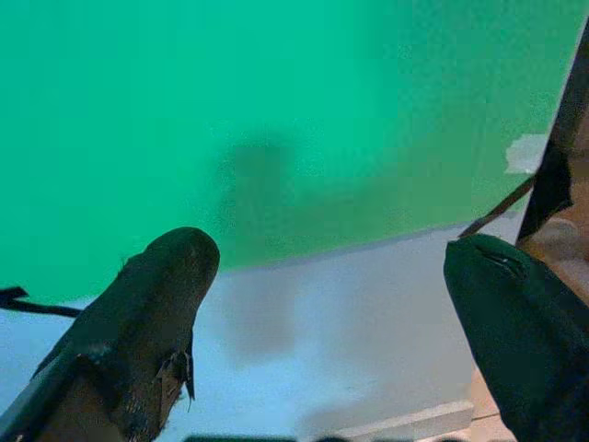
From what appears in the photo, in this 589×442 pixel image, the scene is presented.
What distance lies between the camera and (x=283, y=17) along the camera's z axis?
266mm

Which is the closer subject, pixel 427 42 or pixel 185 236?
pixel 185 236

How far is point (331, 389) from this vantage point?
603mm

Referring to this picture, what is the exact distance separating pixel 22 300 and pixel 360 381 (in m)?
0.477

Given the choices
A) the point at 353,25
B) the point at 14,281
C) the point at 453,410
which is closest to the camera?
the point at 353,25

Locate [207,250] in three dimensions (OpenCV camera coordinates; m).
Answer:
(-0.024, 0.008, 0.102)

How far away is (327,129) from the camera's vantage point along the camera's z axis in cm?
32.3

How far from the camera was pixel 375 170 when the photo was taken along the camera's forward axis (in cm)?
35.7

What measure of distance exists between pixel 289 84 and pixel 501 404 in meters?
0.265

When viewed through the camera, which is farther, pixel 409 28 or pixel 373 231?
pixel 373 231

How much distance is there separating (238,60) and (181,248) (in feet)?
0.744

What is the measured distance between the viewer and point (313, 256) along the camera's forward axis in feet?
1.346

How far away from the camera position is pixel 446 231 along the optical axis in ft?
1.390

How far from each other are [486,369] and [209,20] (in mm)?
267

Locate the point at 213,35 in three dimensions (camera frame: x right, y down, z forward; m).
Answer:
(-0.059, -0.131, 0.265)

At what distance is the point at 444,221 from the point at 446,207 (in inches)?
0.75

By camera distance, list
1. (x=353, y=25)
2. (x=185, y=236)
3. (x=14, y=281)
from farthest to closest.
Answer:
(x=14, y=281)
(x=353, y=25)
(x=185, y=236)

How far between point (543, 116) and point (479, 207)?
0.107 m

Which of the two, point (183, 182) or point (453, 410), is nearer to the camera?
point (183, 182)

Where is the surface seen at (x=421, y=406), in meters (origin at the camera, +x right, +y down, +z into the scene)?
(0.234, 0.353, 0.709)

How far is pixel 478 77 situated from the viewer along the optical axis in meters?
0.322

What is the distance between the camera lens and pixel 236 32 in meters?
0.267

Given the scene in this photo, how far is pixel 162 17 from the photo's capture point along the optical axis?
0.255 metres
